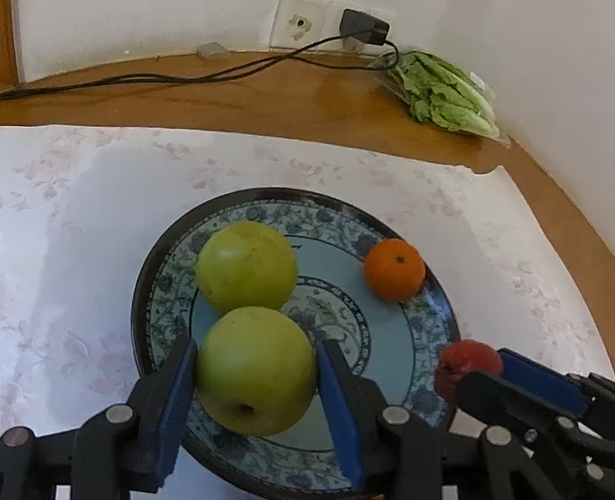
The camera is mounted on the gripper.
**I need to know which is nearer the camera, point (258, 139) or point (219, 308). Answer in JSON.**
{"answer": "point (219, 308)"}

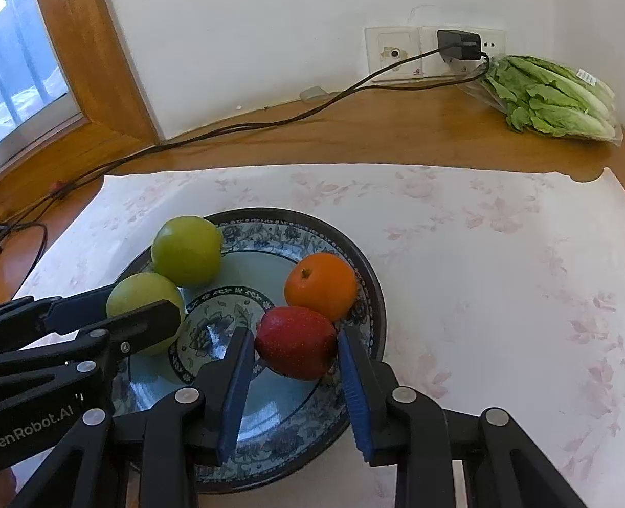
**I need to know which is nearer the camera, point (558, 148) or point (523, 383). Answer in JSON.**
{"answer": "point (523, 383)"}

